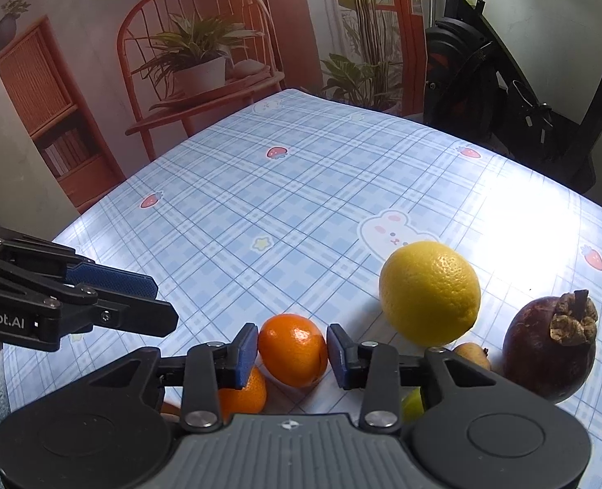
Where along the depth axis is pixel (230, 105), counting from the camera? Use a full sentence. Relative to the camera, pixel (230, 105) sits at a depth of 76.5 cm.
I want to know how far pixel (86, 275) is from the camera. Use a full sentence. Pixel (86, 275) is at a depth of 14.8 cm.
distance camera pixel (118, 284)
Use a full sentence. The distance between the lens and pixel (118, 284) is 16.1 cm.
Judging by depth only, is pixel (332, 211) nearer to the viewer than pixel (443, 287)? no
Report the depth value at pixel (296, 163). Use a full sentence. The distance from the camera to pixel (296, 163) comes out to 32.2 cm.
Could you estimate how far pixel (326, 71) is from the camera? Use a full sentence. The estimated depth of pixel (326, 71) from the camera is 78.8 cm.
Pixel (443, 287) to pixel (118, 284), how far? Use a full sentence. Pixel (443, 287) and pixel (118, 284) are 18.0 cm apart.
